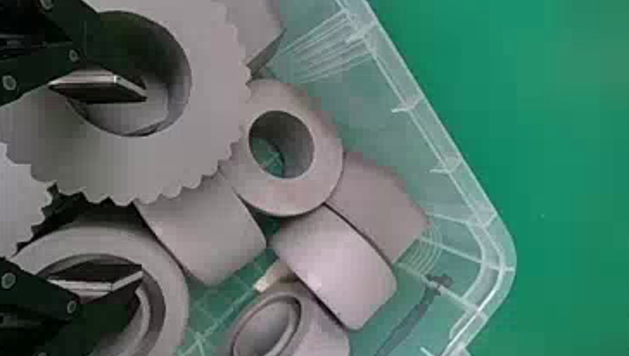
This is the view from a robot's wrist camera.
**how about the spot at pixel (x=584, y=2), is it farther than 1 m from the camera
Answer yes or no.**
No

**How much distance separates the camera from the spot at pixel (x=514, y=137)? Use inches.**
17.4 in

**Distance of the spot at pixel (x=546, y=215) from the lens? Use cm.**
47.4 cm

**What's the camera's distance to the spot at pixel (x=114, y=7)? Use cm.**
15.7 cm

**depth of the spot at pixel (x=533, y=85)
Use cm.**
44.6 cm

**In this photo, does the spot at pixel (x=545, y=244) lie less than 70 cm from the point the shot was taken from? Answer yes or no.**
Yes

